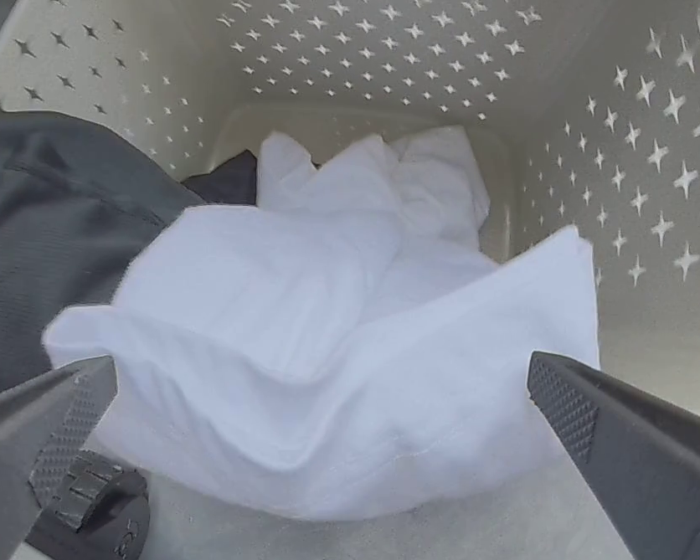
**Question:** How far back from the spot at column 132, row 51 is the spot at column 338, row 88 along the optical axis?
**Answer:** 12.6 centimetres.

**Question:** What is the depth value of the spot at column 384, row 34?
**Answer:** 31.7 centimetres.

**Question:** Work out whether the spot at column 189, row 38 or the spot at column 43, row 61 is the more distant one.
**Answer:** The spot at column 189, row 38.

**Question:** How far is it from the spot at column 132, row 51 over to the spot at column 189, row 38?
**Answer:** 8.3 centimetres.

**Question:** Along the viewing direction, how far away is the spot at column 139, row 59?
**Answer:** 29.8 centimetres.

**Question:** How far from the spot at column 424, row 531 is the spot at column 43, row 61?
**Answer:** 46.1 centimetres.

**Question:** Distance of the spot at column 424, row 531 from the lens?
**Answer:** 37.4 centimetres.

